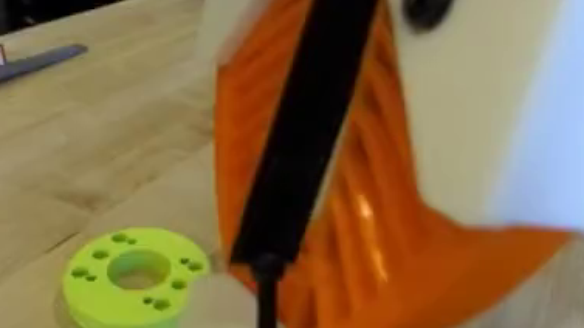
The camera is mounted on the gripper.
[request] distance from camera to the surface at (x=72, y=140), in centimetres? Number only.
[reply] 51.6
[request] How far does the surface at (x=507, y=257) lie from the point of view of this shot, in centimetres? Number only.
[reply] 9.6
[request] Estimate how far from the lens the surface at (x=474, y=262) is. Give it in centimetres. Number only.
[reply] 9.7
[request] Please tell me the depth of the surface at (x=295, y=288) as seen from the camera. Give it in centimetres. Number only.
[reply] 13.5
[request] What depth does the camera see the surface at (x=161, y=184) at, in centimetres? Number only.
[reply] 47.5
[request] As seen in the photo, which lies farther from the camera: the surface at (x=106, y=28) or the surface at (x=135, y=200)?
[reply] surface at (x=106, y=28)
